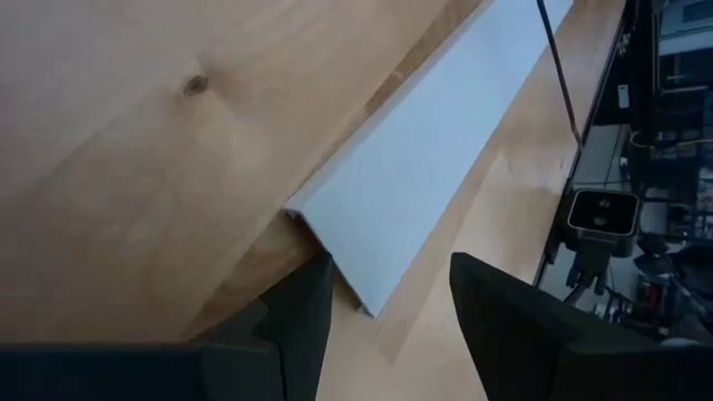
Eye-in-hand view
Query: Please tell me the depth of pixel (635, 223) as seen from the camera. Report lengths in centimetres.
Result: 27.1 cm from the camera.
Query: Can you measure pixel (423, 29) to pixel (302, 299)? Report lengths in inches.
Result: About 4.6 in.
